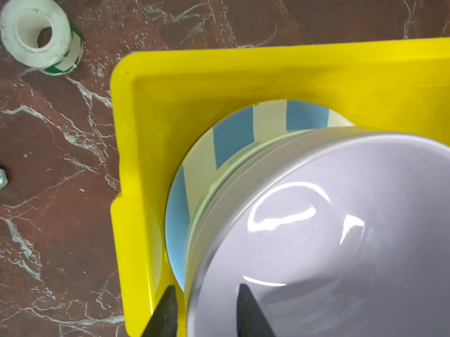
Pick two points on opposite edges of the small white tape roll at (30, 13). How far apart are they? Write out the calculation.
Actual span ~ 5.3 cm
Edges: (16, 59), (64, 12)
Span in pixels = sqrt((64 - 16)**2 + (59 - 12)**2) = 67 px
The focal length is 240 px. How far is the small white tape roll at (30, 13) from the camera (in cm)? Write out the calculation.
Distance from the camera = focal length * actual span / span in pixels = 240 * 5.3 / 67 = 19.0 cm
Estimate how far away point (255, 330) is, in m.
0.070
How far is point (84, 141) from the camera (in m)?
0.231
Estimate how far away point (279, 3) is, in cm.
23.6
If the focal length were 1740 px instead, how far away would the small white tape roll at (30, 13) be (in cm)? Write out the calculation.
Distance from the camera = focal length * actual span / span in pixels = 1740 * 5.3 / 67 = 137.6 cm
